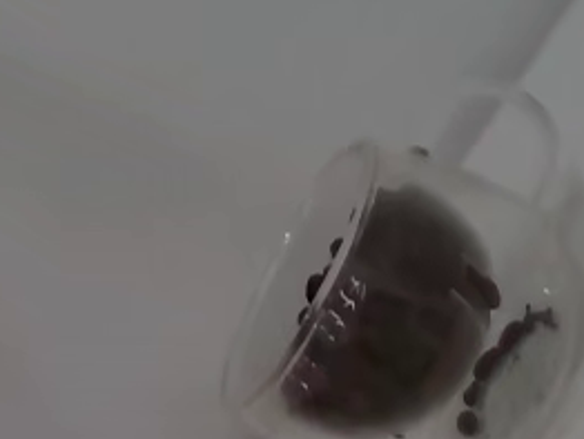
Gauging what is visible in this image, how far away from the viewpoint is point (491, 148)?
522 mm

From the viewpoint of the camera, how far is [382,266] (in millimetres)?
346

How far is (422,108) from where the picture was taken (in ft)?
1.856

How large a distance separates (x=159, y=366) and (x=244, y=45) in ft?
0.520

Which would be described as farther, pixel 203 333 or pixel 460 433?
pixel 203 333

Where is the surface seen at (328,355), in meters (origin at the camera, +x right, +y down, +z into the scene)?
(0.009, 0.035, 0.343)

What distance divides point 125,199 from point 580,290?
0.268 metres

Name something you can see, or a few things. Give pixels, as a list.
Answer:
- glass (426, 322)

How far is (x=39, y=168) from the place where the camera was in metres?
0.581

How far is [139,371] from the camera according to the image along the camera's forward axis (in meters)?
0.622

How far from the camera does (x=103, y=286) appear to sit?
60.4 cm

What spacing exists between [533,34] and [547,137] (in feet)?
0.338

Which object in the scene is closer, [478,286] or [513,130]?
[478,286]

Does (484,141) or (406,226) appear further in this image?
(484,141)

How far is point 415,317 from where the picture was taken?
0.346 meters

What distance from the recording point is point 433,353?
0.348m

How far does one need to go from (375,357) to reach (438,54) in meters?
0.239

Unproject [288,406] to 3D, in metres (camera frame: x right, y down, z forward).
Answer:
(-0.001, 0.049, 0.353)
